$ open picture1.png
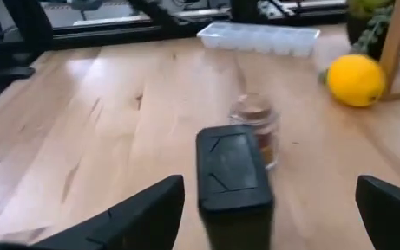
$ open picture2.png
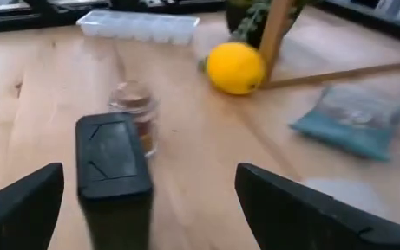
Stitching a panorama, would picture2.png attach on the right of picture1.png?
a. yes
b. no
a
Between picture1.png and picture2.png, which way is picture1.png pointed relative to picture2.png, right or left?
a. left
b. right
a
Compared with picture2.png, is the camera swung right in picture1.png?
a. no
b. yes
a
